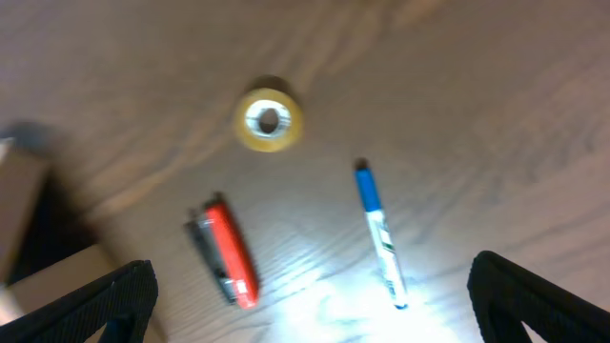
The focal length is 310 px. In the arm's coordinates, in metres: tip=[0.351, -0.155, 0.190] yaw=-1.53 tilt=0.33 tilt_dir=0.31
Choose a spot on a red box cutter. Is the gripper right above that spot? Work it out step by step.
Red box cutter: pixel (211, 225)
Spot straight below the gripper: (322, 183)
Offset right in the image ≈ -0.103 m
Offset up in the image ≈ -0.041 m
Image right, in the arm's axes = (cos(yaw), sin(yaw)) = (cos(-1.53), sin(-1.53)) = (0.041, -0.999)
Image up, in the arm's axes = (-sin(yaw), cos(yaw)) = (0.999, 0.041)
Move = offset right × image right + offset up × image up = -0.103 × (0.041, -0.999) + (-0.041) × (0.999, 0.041) = (-0.045, 0.101) m
New position = tip + move = (0.351, -0.155) + (-0.045, 0.101) = (0.306, -0.054) m
Distance to move = √((-0.045)² + 0.101²) = 0.111 m
Lined up (within 0.02 m)? 0.111 ≥ 0.02, so no
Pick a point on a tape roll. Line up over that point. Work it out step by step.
Tape roll: pixel (265, 99)
Spot straight below the gripper: (322, 183)
Offset right in the image ≈ -0.049 m
Offset up in the image ≈ 0.075 m
Image right, in the arm's axes = (cos(yaw), sin(yaw)) = (cos(-1.53), sin(-1.53)) = (0.041, -0.999)
Image up, in the arm's axes = (-sin(yaw), cos(yaw)) = (0.999, 0.041)
Move = offset right × image right + offset up × image up = -0.049 × (0.041, -0.999) + 0.075 × (0.999, 0.041) = (0.073, 0.052) m
New position = tip + move = (0.351, -0.155) + (0.073, 0.052) = (0.424, -0.103) m
Distance to move = √(0.073² + 0.052²) = 0.090 m
Already lined up (within 0.02 m)? 0.090 ≥ 0.02, so no
